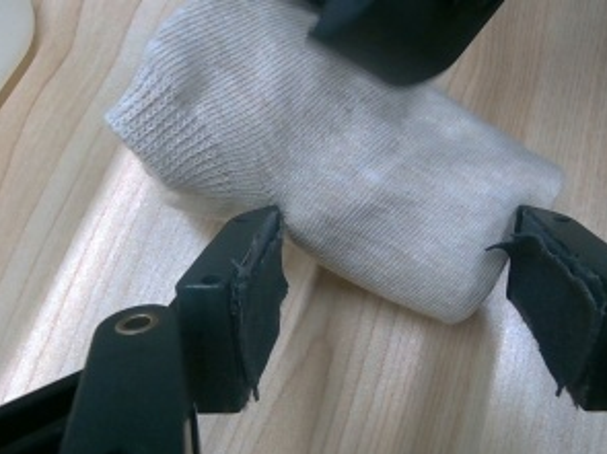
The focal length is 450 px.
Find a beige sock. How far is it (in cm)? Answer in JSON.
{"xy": [258, 124], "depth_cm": 8.0}
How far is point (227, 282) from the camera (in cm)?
6.4
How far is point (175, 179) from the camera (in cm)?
7.9
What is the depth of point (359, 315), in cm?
11.7
